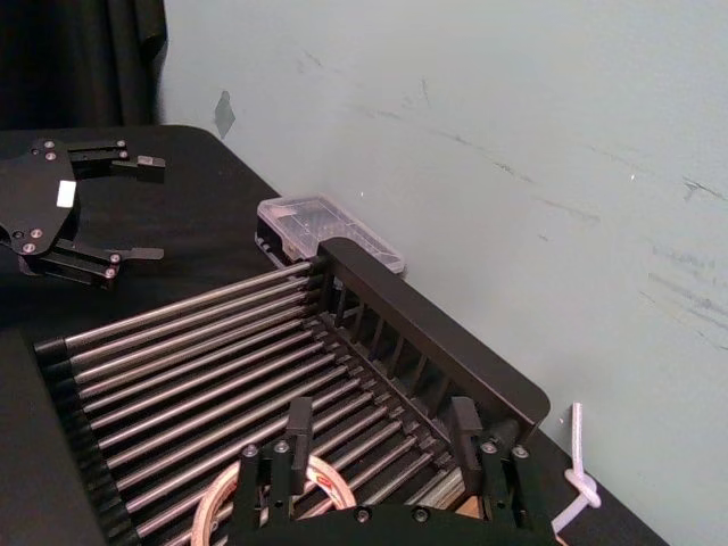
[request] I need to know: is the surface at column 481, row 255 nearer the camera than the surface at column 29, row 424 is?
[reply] No
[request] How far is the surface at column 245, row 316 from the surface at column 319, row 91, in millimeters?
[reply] 289 mm
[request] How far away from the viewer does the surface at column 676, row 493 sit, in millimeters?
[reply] 305 mm
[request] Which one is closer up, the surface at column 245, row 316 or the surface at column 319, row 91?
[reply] The surface at column 245, row 316
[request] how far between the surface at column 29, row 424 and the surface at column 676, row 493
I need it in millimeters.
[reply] 390 mm
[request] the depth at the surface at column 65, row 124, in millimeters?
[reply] 822 mm
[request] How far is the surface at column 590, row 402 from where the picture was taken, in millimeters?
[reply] 337 mm
